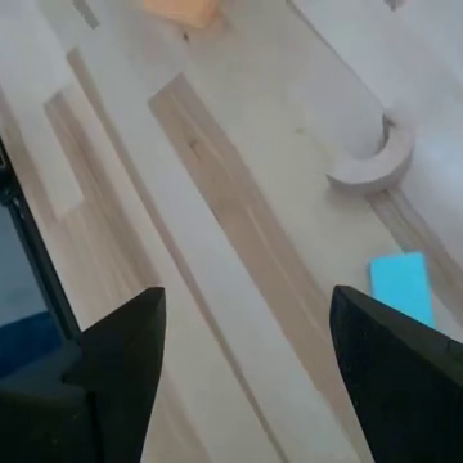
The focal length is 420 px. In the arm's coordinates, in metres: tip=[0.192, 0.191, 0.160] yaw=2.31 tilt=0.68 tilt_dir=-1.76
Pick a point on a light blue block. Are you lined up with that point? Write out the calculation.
Light blue block: at (401, 291)
Spot straight below the gripper: (346, 305)
Offset right in the image ≈ 0.034 m
Offset up in the image ≈ 0.009 m
Image right, in the arm's axes = (cos(yaw), sin(yaw)) = (cos(2.31), sin(2.31)) = (-0.674, 0.739)
Image up, in the arm's axes = (-sin(yaw), cos(yaw)) = (-0.739, -0.674)
Move = offset right * image right + offset up * image up = 0.034 * (-0.674, 0.739) + 0.009 * (-0.739, -0.674) = (-0.030, 0.019) m
New position = tip + move = (0.192, 0.191) + (-0.030, 0.019) = (0.162, 0.210) m
Length of the move = sqrt((-0.030)^2 + 0.019^2) = 0.036 m
Lined up (within 0.02 m)? 0.036 >= 0.02, so no
